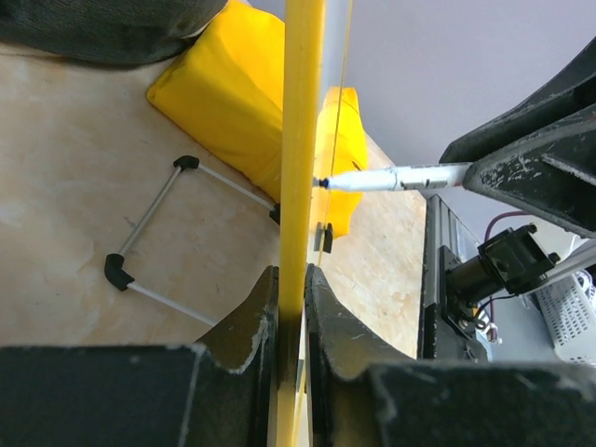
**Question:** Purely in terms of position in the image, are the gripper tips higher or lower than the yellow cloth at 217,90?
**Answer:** The gripper tips are lower in the image.

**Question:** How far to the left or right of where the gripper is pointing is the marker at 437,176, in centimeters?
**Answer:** Approximately 6.0 cm to the right.

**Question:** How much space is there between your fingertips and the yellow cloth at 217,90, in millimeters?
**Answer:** My estimate: 276 mm.

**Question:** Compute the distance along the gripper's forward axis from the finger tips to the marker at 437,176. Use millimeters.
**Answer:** Estimated 41 mm.

